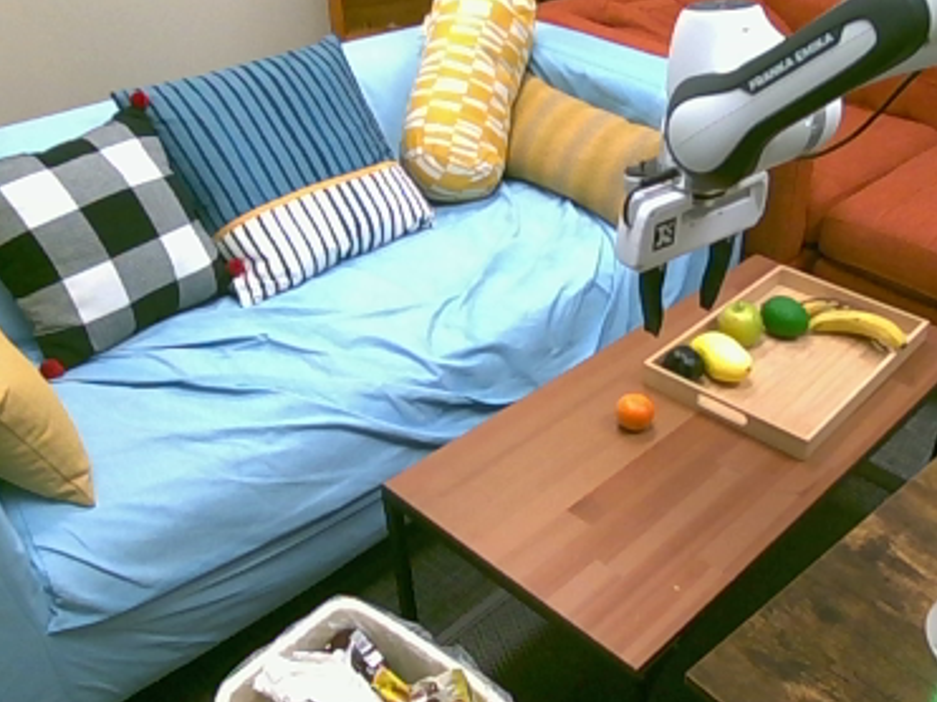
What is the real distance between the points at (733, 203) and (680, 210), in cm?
8.2
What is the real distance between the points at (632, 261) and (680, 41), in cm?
21.6
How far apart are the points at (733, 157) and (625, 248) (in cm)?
19.7
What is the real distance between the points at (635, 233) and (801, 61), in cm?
27.0
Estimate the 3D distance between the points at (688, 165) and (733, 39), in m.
0.14
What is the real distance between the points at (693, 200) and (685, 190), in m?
0.01
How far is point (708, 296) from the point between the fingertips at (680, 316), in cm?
4.3
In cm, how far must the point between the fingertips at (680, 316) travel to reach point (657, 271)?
10.2
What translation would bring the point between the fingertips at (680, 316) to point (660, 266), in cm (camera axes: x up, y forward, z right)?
4.9, -8.7, -3.0
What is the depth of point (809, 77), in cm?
78.3
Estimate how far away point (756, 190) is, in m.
1.09
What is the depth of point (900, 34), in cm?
73.2
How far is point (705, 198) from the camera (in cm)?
102.6
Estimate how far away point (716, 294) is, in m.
1.15
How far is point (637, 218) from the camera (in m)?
0.99
